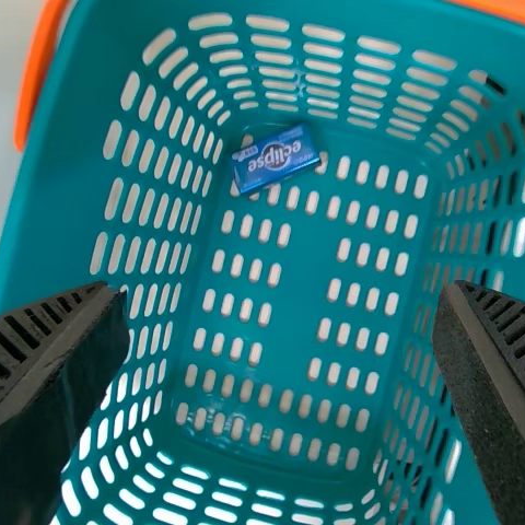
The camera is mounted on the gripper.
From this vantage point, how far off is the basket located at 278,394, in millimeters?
The basket located at 278,394 sits about 396mm away.
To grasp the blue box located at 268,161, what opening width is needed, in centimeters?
I'd estimate 3.8cm.
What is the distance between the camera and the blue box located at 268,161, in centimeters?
Its depth is about 37.3cm.
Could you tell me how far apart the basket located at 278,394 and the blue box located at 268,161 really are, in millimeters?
212mm or so.
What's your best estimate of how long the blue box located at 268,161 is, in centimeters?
Probably 7.4cm.
